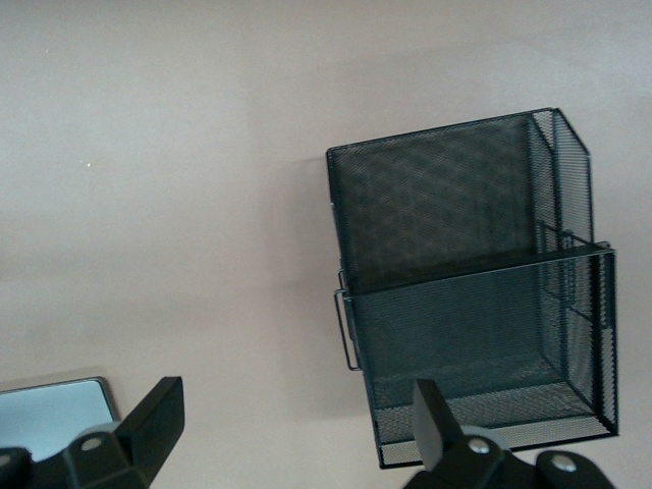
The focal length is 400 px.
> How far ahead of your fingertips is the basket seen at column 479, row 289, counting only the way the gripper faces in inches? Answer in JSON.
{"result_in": 13.9}
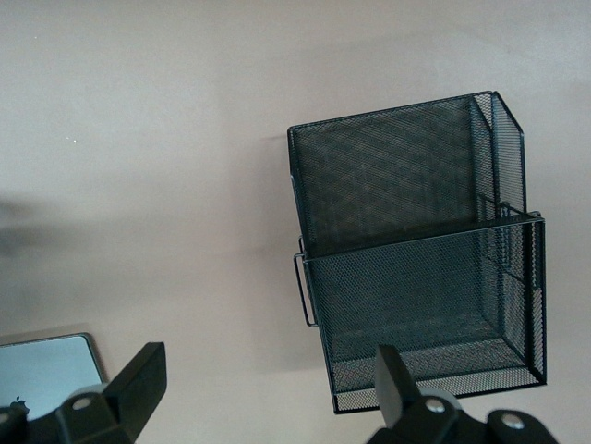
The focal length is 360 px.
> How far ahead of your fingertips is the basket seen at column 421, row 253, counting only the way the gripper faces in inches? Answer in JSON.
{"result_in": 14.1}
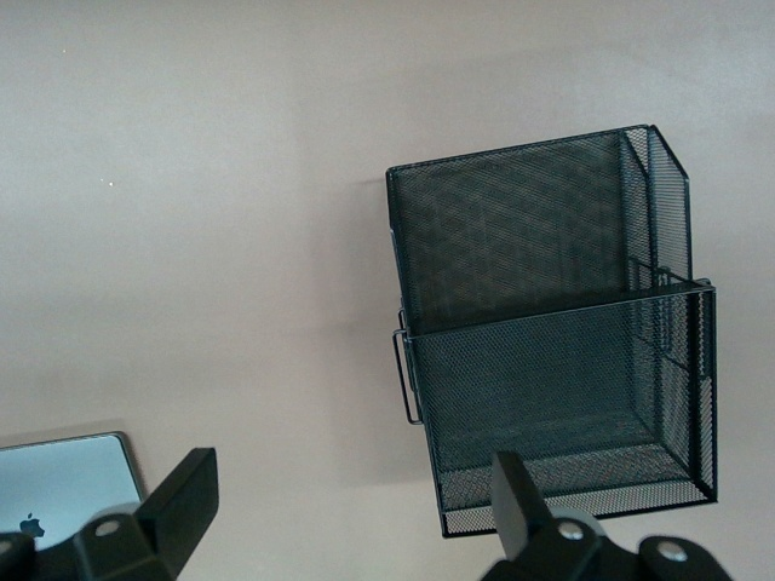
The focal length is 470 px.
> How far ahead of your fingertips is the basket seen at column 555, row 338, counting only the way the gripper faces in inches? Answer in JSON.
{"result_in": 14.4}
